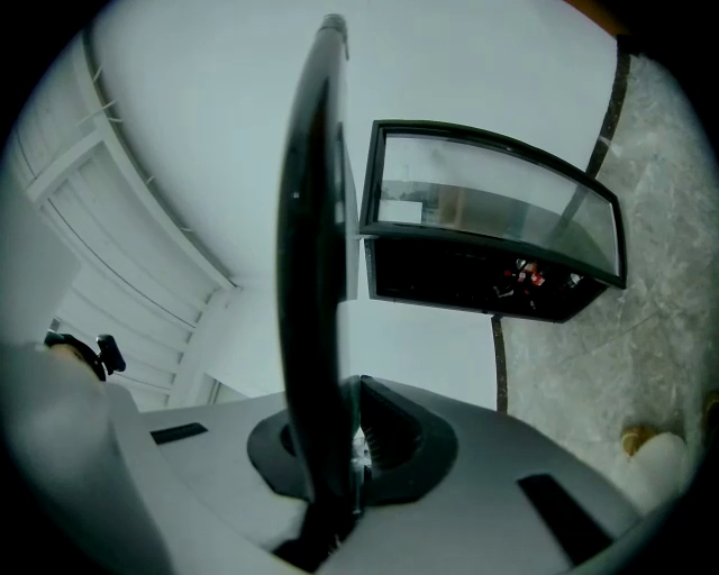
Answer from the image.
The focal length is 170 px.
Input: Please report the distance between the lens and the fridge @ (482,280).
Output: 0.69m
Input: Tell me the distance from the viewpoint to the spot at pixel (394,186).
Output: 0.42m
Input: Give an estimate of the distance between the fridge @ (482,280) and the spot at pixel (251,322).
Output: 1.83m
Input: the depth at the spot at pixel (207,347)?
Output: 1.34m
